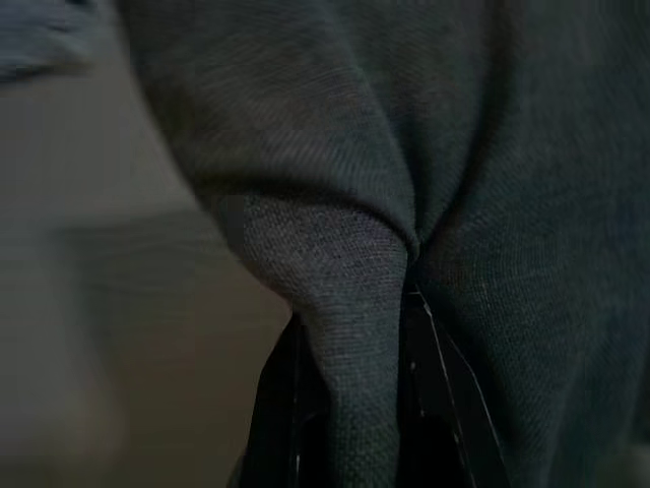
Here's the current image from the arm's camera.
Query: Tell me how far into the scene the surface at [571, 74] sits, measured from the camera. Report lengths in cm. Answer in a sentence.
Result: The camera sees the surface at [571, 74] at a depth of 8.4 centimeters.
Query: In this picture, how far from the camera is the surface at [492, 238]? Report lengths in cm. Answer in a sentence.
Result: From the lens, the surface at [492, 238] is about 8.6 centimeters away.
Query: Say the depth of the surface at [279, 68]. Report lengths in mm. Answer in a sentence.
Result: The surface at [279, 68] is at a depth of 77 millimeters.
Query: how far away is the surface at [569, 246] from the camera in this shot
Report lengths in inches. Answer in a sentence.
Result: In this image, the depth of the surface at [569, 246] is roughly 3.3 inches.
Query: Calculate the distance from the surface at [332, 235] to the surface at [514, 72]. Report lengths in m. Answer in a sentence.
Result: distance from the surface at [332, 235] to the surface at [514, 72] is roughly 0.053 meters
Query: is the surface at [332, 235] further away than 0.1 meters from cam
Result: No
